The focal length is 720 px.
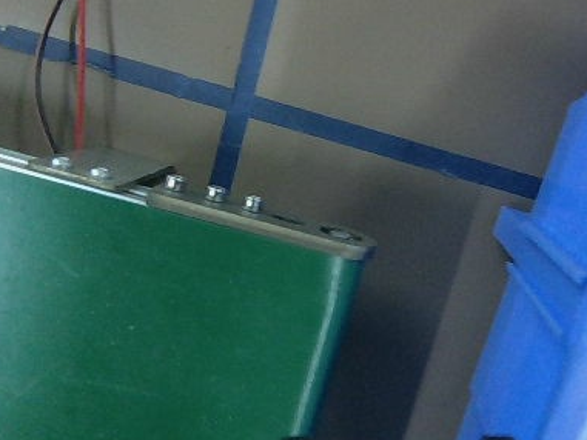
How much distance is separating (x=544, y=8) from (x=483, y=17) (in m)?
0.026

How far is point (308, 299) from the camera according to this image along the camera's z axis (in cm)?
25.6

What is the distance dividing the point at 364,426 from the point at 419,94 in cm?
15.8

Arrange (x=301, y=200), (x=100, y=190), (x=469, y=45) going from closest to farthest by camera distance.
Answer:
1. (x=100, y=190)
2. (x=469, y=45)
3. (x=301, y=200)

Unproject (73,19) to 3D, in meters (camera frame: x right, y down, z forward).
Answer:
(-0.095, -0.087, 0.316)

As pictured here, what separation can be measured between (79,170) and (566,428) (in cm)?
18.4

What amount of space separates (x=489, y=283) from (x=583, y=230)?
107 mm

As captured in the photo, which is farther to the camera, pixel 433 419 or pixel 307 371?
pixel 433 419

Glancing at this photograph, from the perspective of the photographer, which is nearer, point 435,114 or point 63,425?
point 63,425

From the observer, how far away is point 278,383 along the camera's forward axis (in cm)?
26.3

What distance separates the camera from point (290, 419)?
265mm

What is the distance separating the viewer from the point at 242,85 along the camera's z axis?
0.313m

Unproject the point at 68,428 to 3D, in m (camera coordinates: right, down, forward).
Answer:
(-0.084, 0.078, 0.273)

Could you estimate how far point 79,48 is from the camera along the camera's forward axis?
31.7cm

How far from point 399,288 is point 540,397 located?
12.7 cm

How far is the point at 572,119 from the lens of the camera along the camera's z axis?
0.943ft

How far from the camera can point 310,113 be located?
312 millimetres

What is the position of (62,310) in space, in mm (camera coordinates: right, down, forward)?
(-84, 33, 266)

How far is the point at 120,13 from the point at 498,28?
0.161 m

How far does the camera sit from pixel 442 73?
0.995 ft

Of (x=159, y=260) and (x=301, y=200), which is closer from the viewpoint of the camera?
(x=159, y=260)

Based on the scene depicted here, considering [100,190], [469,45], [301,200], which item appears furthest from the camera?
[301,200]

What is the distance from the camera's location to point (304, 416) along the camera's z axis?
0.265 m
